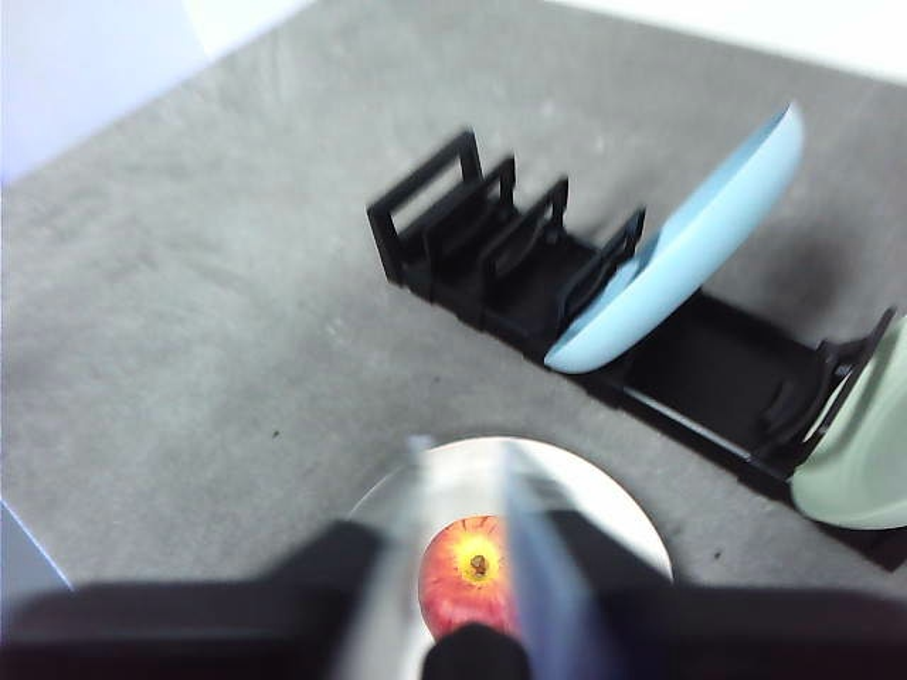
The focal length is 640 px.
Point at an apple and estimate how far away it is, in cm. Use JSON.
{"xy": [464, 574], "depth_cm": 31.9}
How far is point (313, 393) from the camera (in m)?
0.48
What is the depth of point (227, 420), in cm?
47.5
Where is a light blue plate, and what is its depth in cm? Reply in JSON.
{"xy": [703, 233], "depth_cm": 29.9}
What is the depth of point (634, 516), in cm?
37.1
